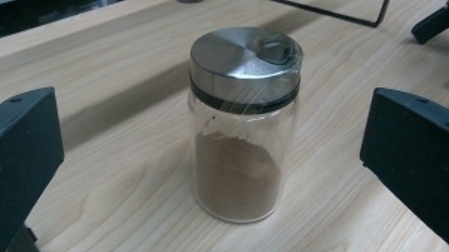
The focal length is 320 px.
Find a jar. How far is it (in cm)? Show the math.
Location: (222, 111)
Endpoints: (191, 122), (294, 126)
Apparent span = sqrt((294 - 191)**2 + (126 - 122)**2) = 103 px
Actual span ~ 6.8 cm
Depth = focal length * actual span / apparent span = 320 * 6.8 / 103 = 21.1 cm
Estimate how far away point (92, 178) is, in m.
0.298
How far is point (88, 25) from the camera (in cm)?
62.0
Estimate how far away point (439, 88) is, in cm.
36.8
